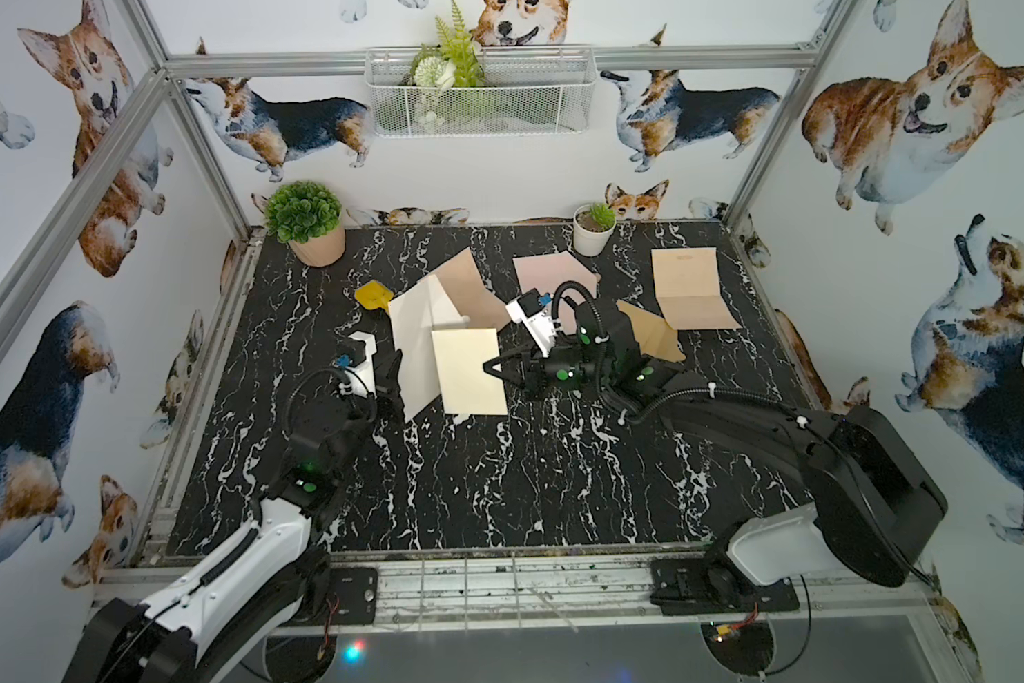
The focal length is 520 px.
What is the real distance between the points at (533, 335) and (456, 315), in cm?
21.4
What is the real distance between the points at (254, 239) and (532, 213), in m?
0.68
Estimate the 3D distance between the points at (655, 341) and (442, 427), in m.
0.46
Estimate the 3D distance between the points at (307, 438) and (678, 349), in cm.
73.7
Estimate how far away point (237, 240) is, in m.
1.25
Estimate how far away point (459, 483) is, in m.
0.86
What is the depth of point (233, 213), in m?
1.20
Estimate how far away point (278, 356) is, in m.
1.02
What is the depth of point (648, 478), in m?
0.86
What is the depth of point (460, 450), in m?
0.90
